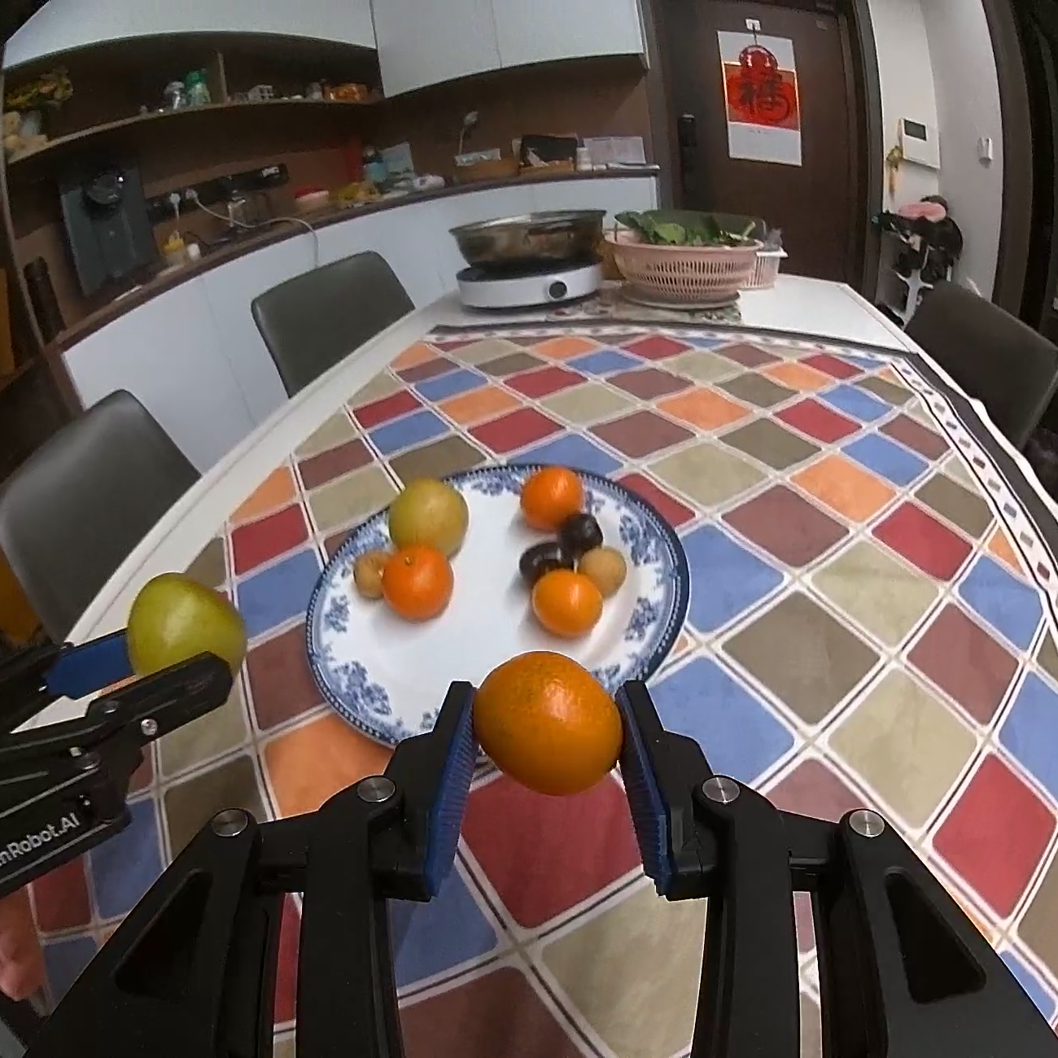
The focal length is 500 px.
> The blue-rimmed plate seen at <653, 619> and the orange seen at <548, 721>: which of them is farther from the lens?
The blue-rimmed plate.
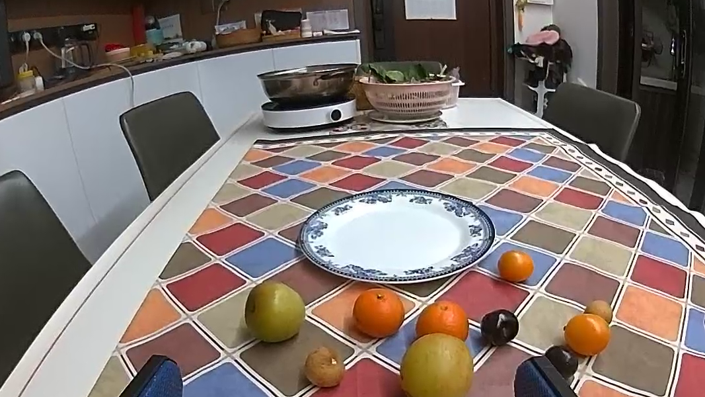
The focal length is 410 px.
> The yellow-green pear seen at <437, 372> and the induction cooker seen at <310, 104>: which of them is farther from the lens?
The induction cooker.
